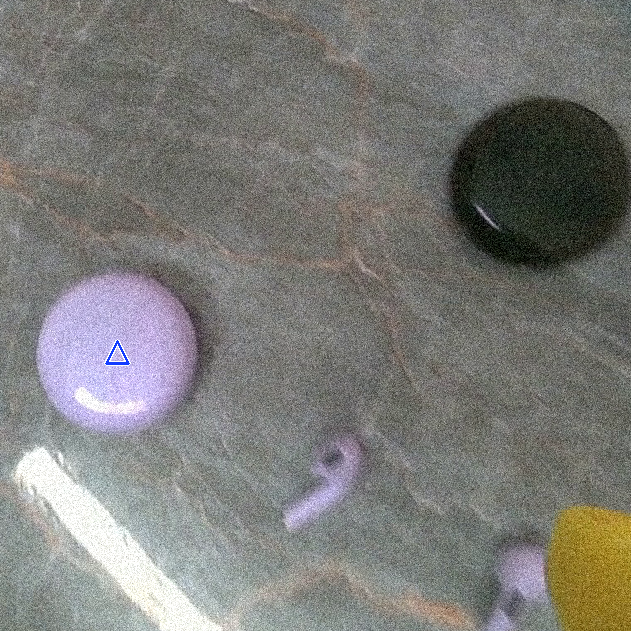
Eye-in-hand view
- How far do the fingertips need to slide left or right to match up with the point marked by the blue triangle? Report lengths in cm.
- left 4.1 cm
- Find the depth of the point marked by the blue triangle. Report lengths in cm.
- 19.3 cm
